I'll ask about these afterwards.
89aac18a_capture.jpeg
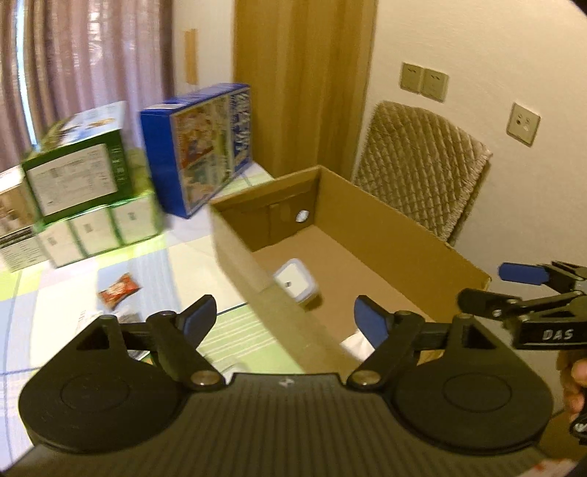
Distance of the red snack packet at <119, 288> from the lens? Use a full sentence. The estimated depth of the red snack packet at <119, 288> from the camera is 0.37m.
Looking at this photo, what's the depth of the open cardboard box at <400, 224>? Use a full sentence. From the look of it, the open cardboard box at <400, 224> is 0.37m from the camera.
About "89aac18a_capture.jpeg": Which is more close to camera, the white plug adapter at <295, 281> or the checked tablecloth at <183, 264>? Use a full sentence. Of the white plug adapter at <295, 281> and the checked tablecloth at <183, 264>, the shallower in depth is the white plug adapter.
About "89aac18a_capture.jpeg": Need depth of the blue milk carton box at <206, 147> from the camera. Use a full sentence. Measured from the camera, the blue milk carton box at <206, 147> is 0.52m away.
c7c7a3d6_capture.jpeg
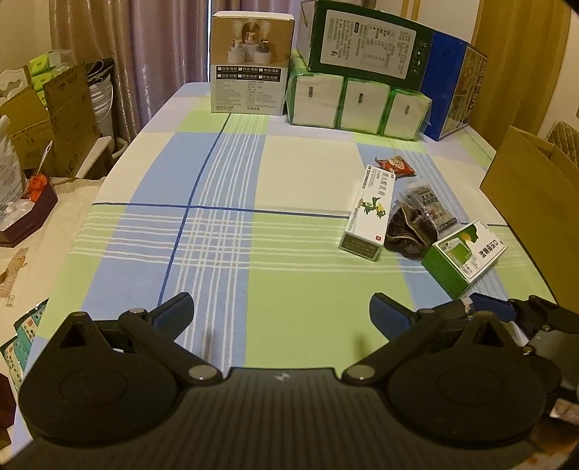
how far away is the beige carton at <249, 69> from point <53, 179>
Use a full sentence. Taking depth into account, point <53, 179> and the beige carton at <249, 69> are 0.84m apart.
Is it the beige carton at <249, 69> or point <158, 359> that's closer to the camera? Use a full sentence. Of the beige carton at <249, 69> and point <158, 359>, the camera is closer to point <158, 359>.
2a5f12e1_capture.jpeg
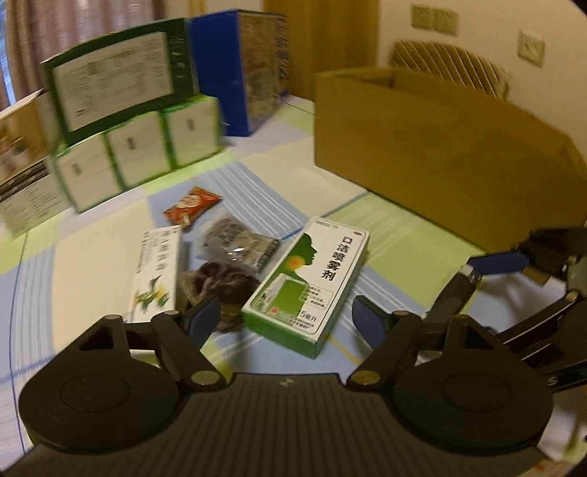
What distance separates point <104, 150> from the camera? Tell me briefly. Point <104, 150> sits 0.29m from the camera.
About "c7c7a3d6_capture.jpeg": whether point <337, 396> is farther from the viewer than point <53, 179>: no
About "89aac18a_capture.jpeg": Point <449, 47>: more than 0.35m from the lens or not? yes
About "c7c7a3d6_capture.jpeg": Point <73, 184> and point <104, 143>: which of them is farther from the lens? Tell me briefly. For point <73, 184> versus point <104, 143>, the deeper object is point <104, 143>.
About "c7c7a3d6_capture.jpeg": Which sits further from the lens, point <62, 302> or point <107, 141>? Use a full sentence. Of the two, point <107, 141> and point <62, 302>, the farther is point <107, 141>.
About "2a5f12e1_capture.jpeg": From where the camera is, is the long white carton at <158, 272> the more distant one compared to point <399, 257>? no
